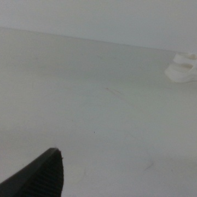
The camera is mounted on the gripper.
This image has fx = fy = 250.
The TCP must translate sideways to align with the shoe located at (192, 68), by 12.5 cm to the right.
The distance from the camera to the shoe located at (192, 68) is 49.2 cm.
